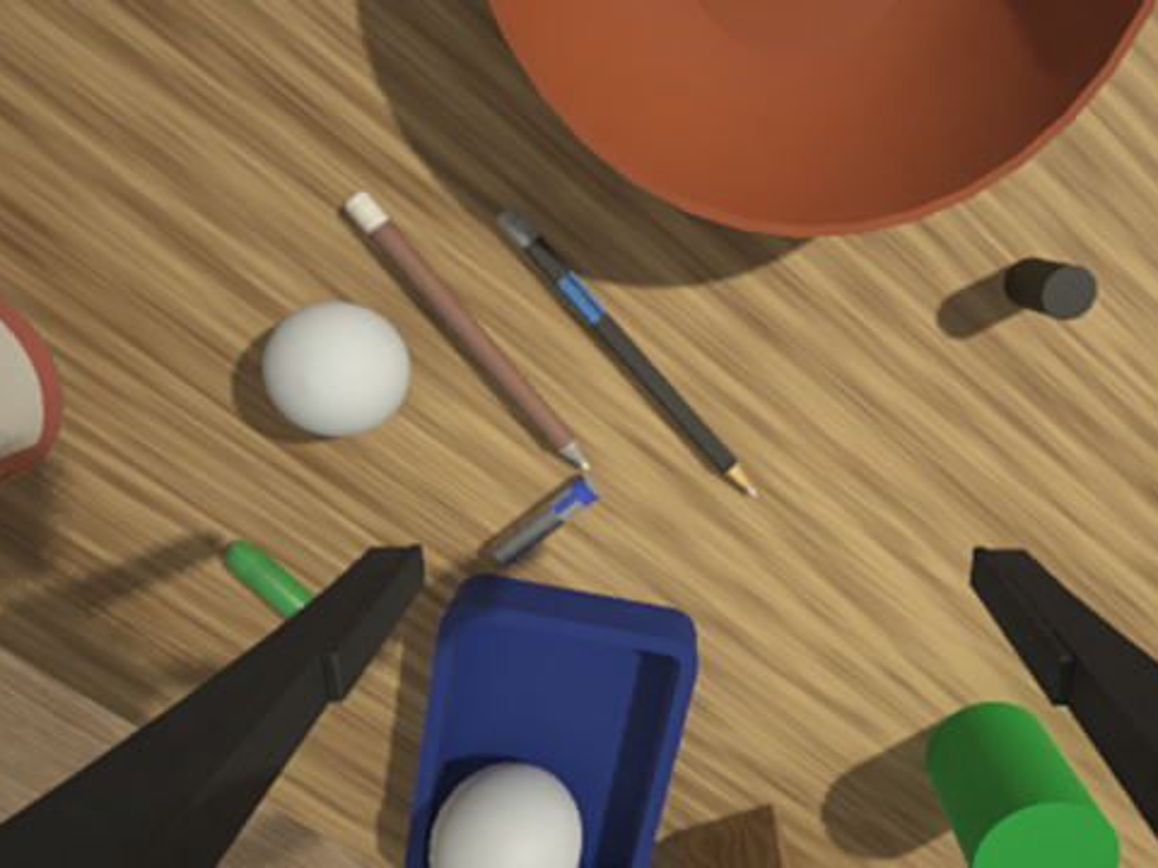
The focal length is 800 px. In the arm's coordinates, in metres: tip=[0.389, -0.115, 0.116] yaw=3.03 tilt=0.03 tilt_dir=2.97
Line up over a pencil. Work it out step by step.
Pencil: pixel (621, 343)
Spot straight below the gripper: (685, 390)
Error right in the image ~ -0.022 m
Error up in the image ~ 0.019 m
Image right, in the arm's axes = (cos(yaw), sin(yaw)) = (cos(3.03), sin(3.03)) = (-0.994, 0.111)
Image up, in the arm's axes = (-sin(yaw), cos(yaw)) = (-0.111, -0.994)
Move = error right * image right + error up * image up = -0.022 * (-0.994, 0.111) + 0.019 * (-0.111, -0.994) = (0.020, -0.021) m
Target = tip + move = (0.389, -0.115) + (0.020, -0.021) = (0.409, -0.136) m
Distance to move = sqrt(0.020**2 + (-0.021)**2) = 0.029 m
Lined up before the move (within 0.02 m)? 0.029 >= 0.02, so no
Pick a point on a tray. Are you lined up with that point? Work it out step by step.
Tray: pixel (558, 707)
Spot straight below the gripper: (685, 390)
Error right in the image ~ -0.050 m
Error up in the image ~ -0.127 m
Image right, in the arm's axes = (cos(yaw), sin(yaw)) = (cos(3.03), sin(3.03)) = (-0.994, 0.111)
Image up, in the arm's axes = (-sin(yaw), cos(yaw)) = (-0.111, -0.994)
Move = error right * image right + error up * image up = -0.050 * (-0.994, 0.111) + (-0.127) * (-0.111, -0.994) = (0.064, 0.121) m
Target = tip + move = (0.389, -0.115) + (0.064, 0.121) = (0.453, 0.006) m
Distance to move = sqrt(0.064**2 + 0.121**2) = 0.137 m
Lined up (within 0.02 m)? 0.137 >= 0.02, so no
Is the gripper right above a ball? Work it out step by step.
Ball: pixel (336, 370)
Spot straight below the gripper: (685, 390)
Error right in the image ~ -0.103 m
Error up in the image ~ 0.018 m
Image right, in the arm's axes = (cos(yaw), sin(yaw)) = (cos(3.03), sin(3.03)) = (-0.994, 0.111)
Image up, in the arm's axes = (-sin(yaw), cos(yaw)) = (-0.111, -0.994)
Move = error right * image right + error up * image up = -0.103 * (-0.994, 0.111) + 0.018 * (-0.111, -0.994) = (0.100, -0.029) m
Target = tip + move = (0.389, -0.115) + (0.100, -0.029) = (0.489, -0.144) m
Distance to move = sqrt(0.100**2 + (-0.029)**2) = 0.104 m
Lined up (within 0.02 m)? 0.104 >= 0.02, so no
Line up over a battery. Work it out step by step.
Battery: pixel (546, 519)
Spot straight below the gripper: (685, 390)
Error right in the image ~ -0.049 m
Error up in the image ~ -0.044 m
Image right, in the arm's axes = (cos(yaw), sin(yaw)) = (cos(3.03), sin(3.03)) = (-0.994, 0.111)
Image up, in the arm's axes = (-sin(yaw), cos(yaw)) = (-0.111, -0.994)
Move = error right * image right + error up * image up = -0.049 * (-0.994, 0.111) + (-0.044) * (-0.111, -0.994) = (0.054, 0.038) m
Target = tip + move = (0.389, -0.115) + (0.054, 0.038) = (0.443, -0.077) m
Distance to move = sqrt(0.054**2 + 0.038**2) = 0.066 m
Lined up before the move (within 0.02 m)? 0.066 >= 0.02, so no
